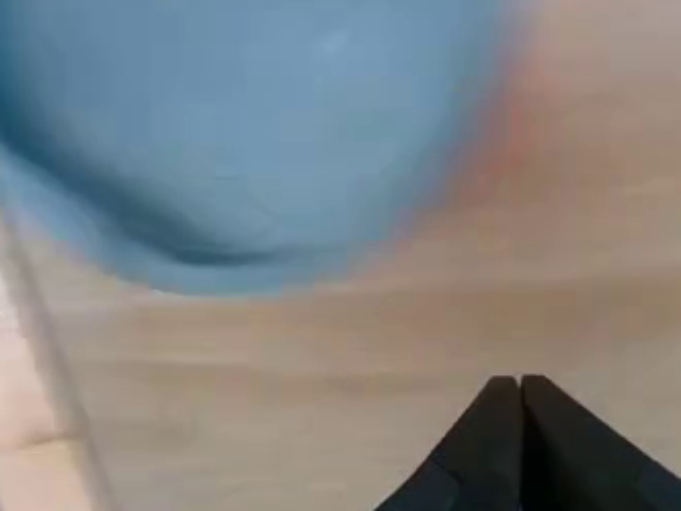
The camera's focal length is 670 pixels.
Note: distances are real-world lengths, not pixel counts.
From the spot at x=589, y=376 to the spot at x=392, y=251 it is 45 millimetres.
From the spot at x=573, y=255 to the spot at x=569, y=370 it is 22 millimetres.
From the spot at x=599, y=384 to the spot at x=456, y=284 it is 34 millimetres.
